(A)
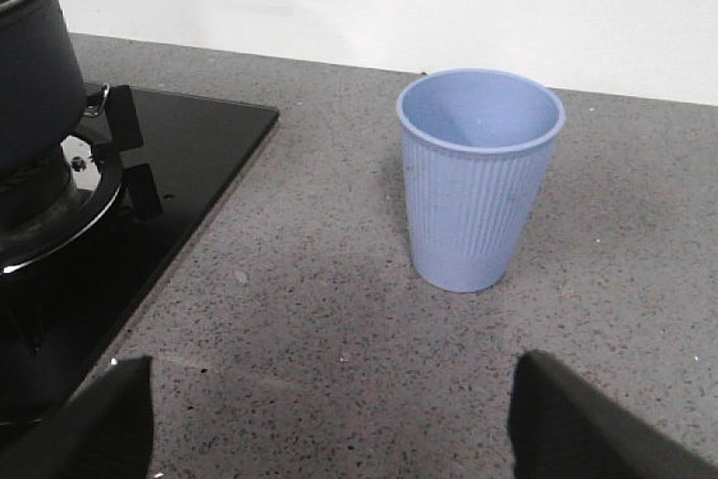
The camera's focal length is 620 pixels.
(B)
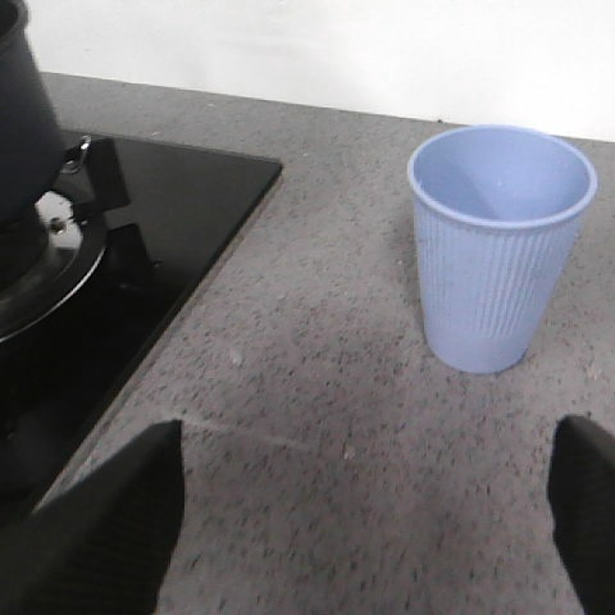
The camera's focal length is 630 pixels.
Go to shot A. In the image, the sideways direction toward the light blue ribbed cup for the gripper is right.
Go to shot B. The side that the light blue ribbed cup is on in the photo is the right.
